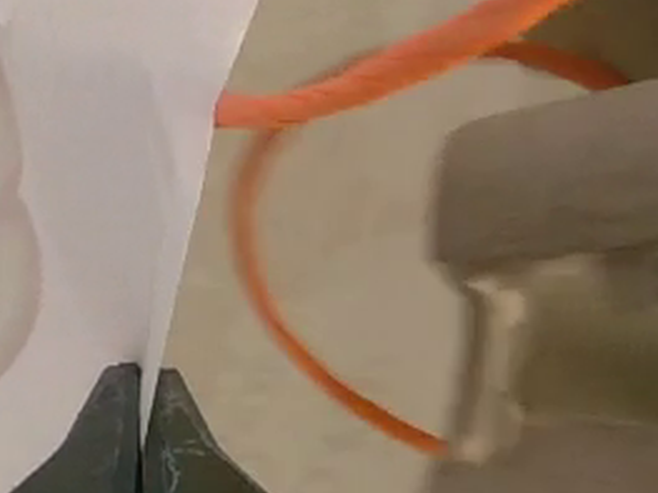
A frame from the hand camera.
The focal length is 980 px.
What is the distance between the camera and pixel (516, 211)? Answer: 13.2 centimetres.
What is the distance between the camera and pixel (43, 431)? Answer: 14.0 centimetres.
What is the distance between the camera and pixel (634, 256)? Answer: 12.9 centimetres.
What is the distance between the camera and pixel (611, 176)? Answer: 12.4 centimetres.
